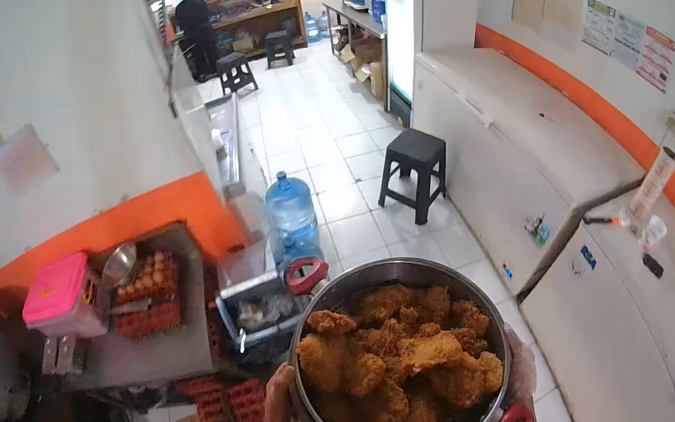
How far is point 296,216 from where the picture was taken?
1.83 metres

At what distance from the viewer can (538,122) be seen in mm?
1316

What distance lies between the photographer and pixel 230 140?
1.43 meters

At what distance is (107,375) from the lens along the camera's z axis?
3.318 ft

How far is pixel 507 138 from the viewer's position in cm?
130.7

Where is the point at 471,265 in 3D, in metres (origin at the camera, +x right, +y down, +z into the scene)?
(0.801, 0.318, 1.744)

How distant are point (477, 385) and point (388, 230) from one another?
1671 mm

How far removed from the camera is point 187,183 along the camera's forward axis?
1.06m

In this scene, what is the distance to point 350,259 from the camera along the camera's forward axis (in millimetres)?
1824

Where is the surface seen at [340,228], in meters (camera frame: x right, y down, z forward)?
(0.017, 0.113, 2.079)

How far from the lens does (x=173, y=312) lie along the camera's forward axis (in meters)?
1.01

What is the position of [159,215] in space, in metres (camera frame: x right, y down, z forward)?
(-0.670, 0.006, 1.057)

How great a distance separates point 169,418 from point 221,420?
57.7cm

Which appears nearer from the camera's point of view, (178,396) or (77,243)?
(77,243)

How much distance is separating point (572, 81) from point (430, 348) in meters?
1.77

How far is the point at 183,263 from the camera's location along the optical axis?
1143mm

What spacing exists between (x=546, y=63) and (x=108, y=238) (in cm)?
245.7

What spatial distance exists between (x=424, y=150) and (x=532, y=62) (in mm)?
994

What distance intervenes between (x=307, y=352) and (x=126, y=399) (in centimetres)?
145.3
